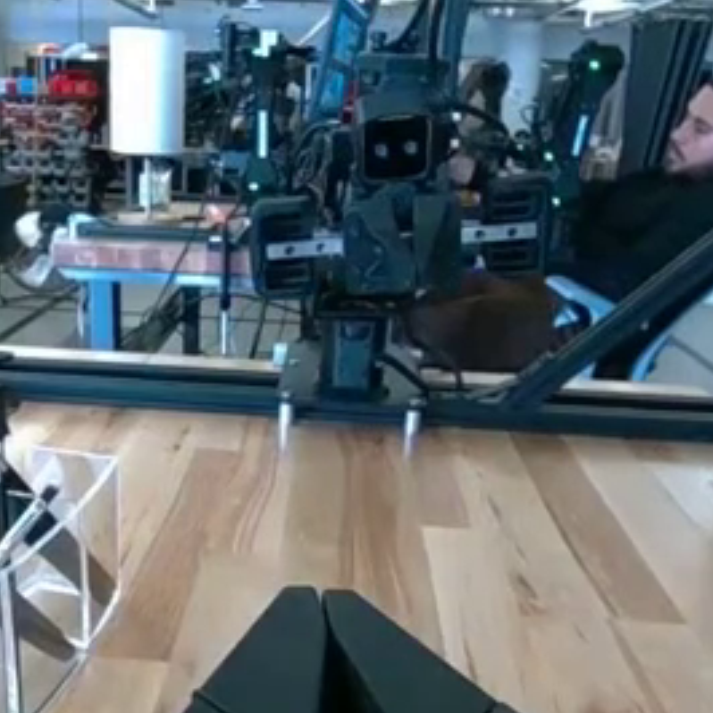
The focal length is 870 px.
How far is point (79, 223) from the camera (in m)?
1.828
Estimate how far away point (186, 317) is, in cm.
275.2
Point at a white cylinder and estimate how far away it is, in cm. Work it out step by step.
Position in the image: (148, 49)
Edge pixels: (111, 91), (183, 91)
Apparent size = 183 − 111 = 72 px
Actual size ≈ 15.1 cm
Distance = focal length × actual size / apparent size = 870 × 15.1 / 72 = 182.5 cm
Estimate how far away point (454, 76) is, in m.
0.602
